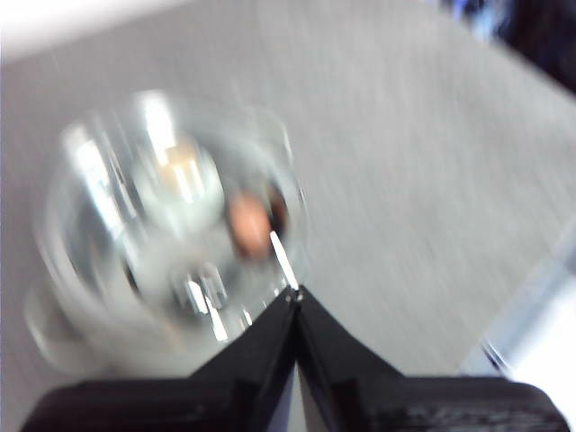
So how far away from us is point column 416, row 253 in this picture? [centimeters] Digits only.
56.5
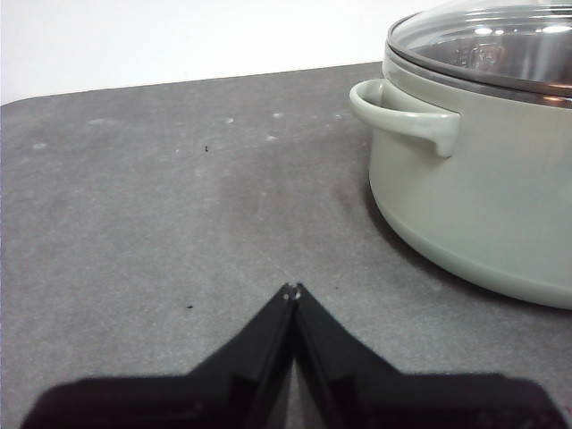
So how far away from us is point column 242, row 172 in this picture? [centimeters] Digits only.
42.7
